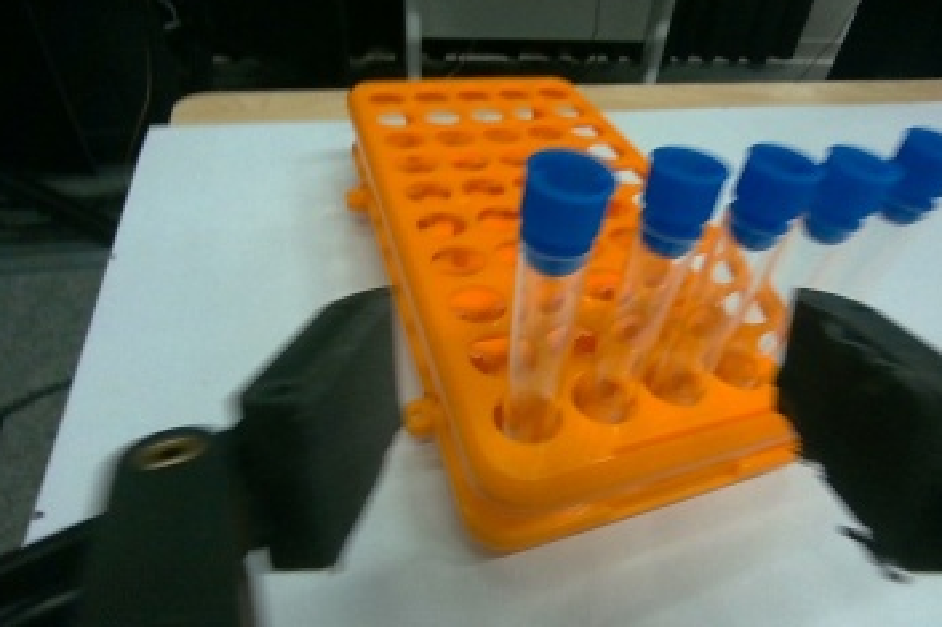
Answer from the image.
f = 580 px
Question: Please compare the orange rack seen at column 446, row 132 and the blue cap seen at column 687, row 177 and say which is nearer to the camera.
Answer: the blue cap

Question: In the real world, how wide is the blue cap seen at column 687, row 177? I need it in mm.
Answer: about 13 mm

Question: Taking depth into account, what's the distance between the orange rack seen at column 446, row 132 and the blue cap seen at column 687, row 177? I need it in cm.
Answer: about 18.9 cm

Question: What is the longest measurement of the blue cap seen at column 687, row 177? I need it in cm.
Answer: about 2.0 cm

